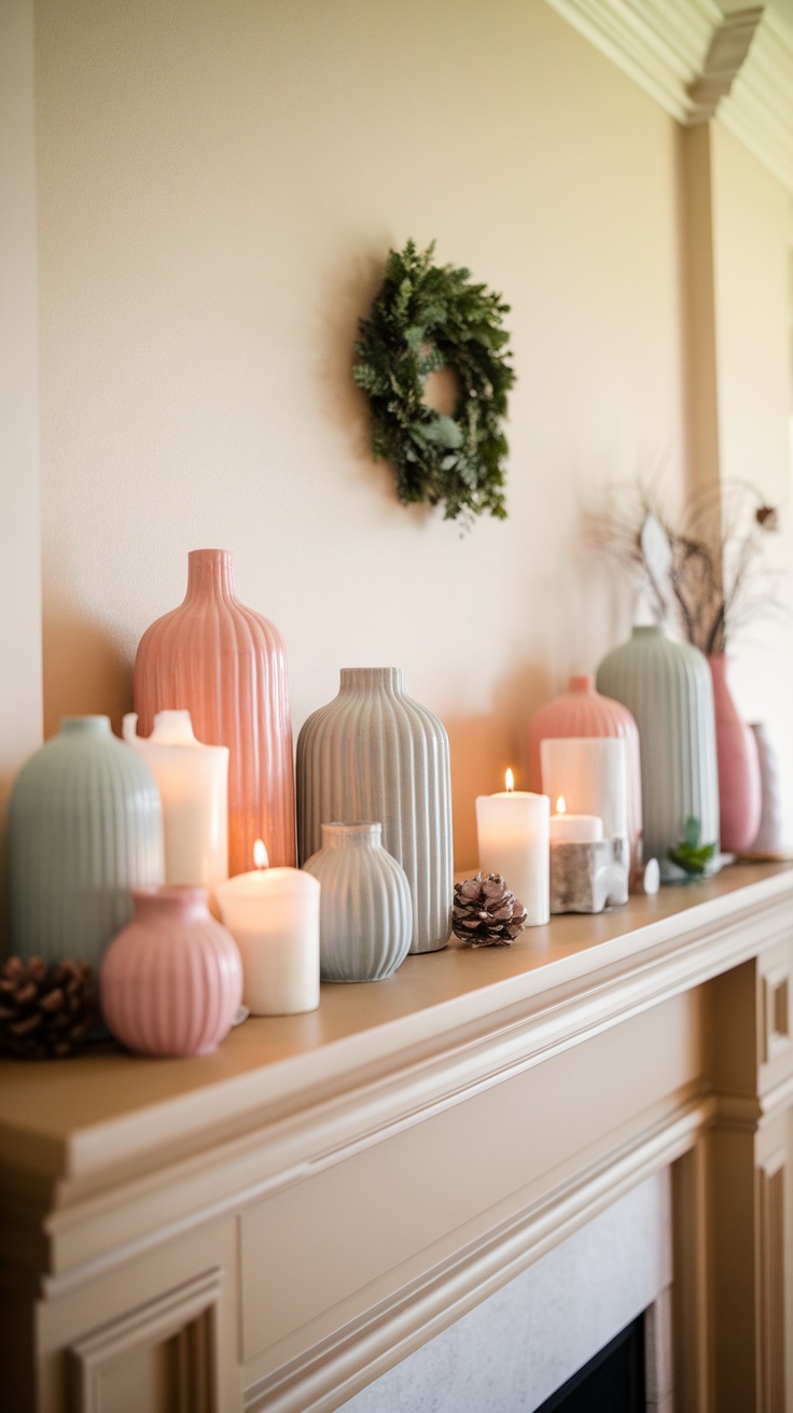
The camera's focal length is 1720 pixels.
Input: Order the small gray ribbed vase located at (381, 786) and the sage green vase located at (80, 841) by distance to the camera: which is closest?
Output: The sage green vase
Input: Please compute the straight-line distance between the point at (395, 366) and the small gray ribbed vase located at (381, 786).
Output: Roughly 0.55 m
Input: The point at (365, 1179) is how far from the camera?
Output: Roughly 1.54 m
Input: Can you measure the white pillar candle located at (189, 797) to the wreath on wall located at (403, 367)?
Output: Roughly 0.69 m
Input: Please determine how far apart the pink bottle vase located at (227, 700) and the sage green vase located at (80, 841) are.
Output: Roughly 0.24 m
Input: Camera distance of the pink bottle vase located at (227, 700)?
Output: Roughly 1.53 m
